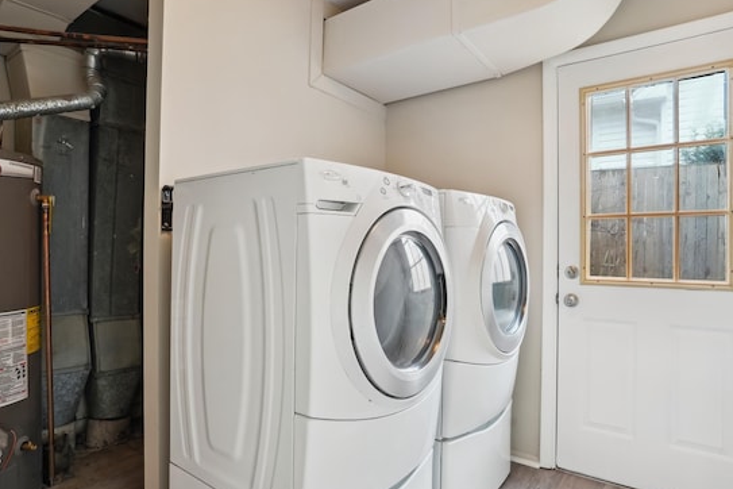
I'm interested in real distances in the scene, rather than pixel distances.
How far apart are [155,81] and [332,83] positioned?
41.7 inches

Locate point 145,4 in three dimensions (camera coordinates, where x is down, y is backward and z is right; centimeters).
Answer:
(-135, -244, -125)

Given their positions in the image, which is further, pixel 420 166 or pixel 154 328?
pixel 420 166

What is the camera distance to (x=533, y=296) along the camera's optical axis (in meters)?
2.32

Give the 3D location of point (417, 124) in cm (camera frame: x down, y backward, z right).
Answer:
(-77, -279, 33)

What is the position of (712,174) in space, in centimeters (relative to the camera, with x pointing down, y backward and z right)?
(-31, -191, 153)

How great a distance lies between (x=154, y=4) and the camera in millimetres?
1695

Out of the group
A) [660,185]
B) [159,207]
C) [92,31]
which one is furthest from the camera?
[92,31]

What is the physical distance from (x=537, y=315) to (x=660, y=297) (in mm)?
560

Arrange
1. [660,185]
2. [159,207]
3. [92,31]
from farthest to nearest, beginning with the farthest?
[92,31]
[660,185]
[159,207]

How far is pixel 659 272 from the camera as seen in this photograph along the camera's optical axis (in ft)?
6.64

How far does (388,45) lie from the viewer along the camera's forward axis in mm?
2163

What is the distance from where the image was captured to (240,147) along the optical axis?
1.96 meters

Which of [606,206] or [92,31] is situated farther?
[92,31]

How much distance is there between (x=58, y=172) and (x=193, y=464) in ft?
5.84

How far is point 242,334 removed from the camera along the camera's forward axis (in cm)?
133

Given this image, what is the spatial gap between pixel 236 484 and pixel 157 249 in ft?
2.94

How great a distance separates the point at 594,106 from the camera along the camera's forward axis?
7.23ft

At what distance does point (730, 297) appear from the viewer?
1853 millimetres

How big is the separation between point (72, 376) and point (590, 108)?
307 cm

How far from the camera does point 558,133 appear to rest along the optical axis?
2.27 meters

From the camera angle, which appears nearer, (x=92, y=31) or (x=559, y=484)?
(x=559, y=484)

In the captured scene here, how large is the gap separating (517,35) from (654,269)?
4.15ft
